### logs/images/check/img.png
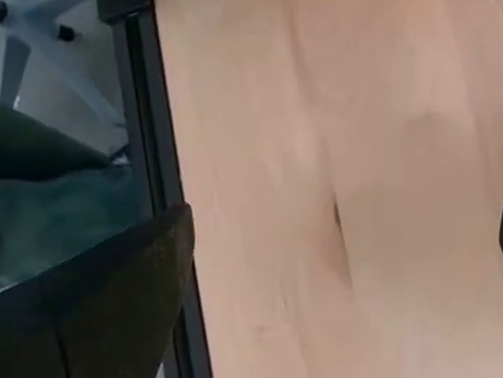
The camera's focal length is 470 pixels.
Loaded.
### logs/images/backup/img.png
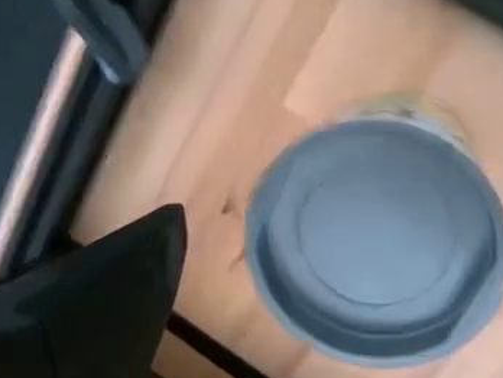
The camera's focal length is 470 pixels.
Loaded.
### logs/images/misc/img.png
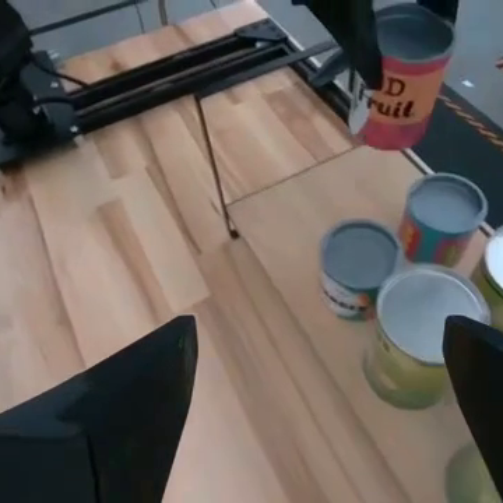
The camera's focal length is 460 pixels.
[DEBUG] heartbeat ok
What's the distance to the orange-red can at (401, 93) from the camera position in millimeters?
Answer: 314 millimetres
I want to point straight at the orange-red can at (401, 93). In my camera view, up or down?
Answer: Up
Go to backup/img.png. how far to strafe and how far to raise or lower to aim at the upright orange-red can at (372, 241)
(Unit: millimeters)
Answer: Right by 5 millimetres, then down by 12 millimetres
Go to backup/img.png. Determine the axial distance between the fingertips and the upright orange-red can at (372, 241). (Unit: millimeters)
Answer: 11 millimetres
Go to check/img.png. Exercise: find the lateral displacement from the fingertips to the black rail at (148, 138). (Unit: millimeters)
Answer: Left by 73 millimetres
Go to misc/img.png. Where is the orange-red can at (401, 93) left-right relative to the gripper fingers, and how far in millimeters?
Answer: Right by 69 millimetres
